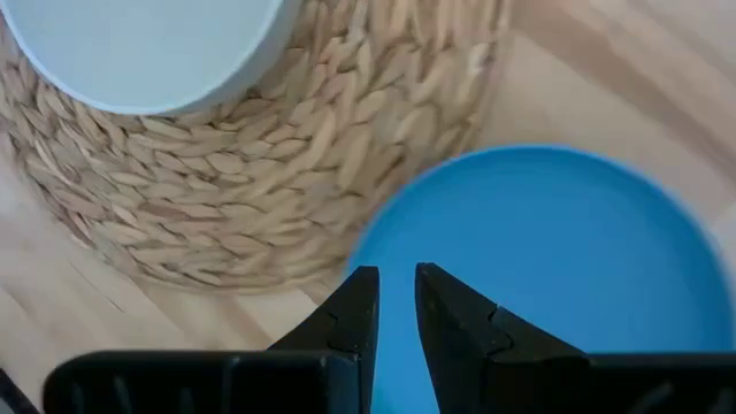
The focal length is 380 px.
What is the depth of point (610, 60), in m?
0.209
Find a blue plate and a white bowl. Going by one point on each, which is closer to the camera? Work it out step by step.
Blue plate: pixel (541, 222), depth ≈ 21.5 cm
White bowl: pixel (144, 56), depth ≈ 18.5 cm
Depths: 18.5 < 21.5
Answer: white bowl
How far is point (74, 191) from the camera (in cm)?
27.6
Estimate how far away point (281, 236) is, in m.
0.243
